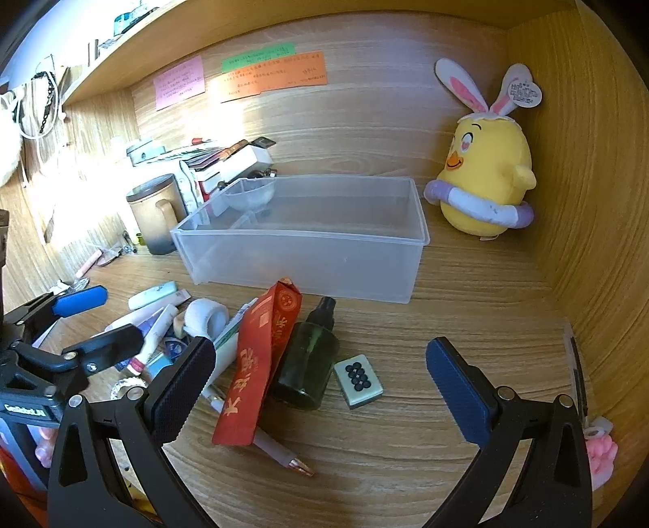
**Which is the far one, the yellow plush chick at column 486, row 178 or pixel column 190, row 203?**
Pixel column 190, row 203

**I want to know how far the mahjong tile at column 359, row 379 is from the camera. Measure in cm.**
About 15.9 centimeters

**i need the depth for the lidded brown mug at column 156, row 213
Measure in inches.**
About 12.1 inches

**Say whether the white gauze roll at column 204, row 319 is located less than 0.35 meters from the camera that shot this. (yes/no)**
Yes

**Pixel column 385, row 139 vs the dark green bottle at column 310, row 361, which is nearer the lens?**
The dark green bottle at column 310, row 361

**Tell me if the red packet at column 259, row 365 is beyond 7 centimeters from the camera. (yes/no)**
Yes

